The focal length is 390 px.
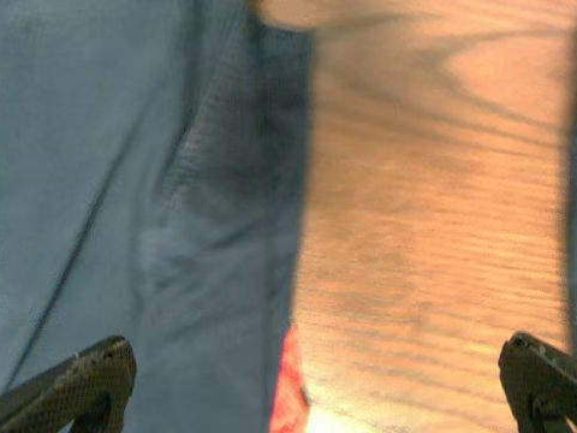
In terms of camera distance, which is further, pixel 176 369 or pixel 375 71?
pixel 375 71

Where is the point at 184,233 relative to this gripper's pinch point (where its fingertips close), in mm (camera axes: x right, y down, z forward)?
(-64, -24, 126)

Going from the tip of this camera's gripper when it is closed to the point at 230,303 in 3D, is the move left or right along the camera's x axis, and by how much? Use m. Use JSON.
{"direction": "left", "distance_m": 0.040}

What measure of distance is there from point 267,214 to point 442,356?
14.7 cm

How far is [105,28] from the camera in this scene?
0.740 ft

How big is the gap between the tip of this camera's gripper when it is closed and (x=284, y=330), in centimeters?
15.3

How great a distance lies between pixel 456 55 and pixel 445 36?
1.6 centimetres

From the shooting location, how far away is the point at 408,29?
0.273 meters

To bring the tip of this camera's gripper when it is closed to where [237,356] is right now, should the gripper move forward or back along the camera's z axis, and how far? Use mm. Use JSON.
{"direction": "forward", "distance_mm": 133}

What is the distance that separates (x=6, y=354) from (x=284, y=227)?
161mm

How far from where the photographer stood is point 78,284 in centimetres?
22.2

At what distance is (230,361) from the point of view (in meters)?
0.227

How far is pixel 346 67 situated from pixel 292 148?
0.073 metres

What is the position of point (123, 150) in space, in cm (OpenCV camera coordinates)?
(-8.9, -3.5, 21.8)

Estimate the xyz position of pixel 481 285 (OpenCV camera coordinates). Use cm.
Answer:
(12.9, 4.6, 25.1)

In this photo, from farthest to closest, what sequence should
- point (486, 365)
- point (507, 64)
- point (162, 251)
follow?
point (507, 64) → point (486, 365) → point (162, 251)

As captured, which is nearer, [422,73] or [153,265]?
[153,265]

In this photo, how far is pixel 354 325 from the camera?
25.2 cm

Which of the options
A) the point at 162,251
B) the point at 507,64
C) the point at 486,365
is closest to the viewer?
the point at 162,251

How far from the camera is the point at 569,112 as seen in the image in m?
0.261

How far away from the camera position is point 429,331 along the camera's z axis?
250 mm

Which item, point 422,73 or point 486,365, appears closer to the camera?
point 486,365

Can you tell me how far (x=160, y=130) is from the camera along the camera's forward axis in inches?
8.66

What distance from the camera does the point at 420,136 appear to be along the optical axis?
0.867 ft

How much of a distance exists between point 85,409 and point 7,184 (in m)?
0.179

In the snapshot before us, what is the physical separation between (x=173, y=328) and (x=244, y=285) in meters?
0.045

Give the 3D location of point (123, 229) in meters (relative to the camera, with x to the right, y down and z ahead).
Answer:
(-0.089, 0.007, 0.220)
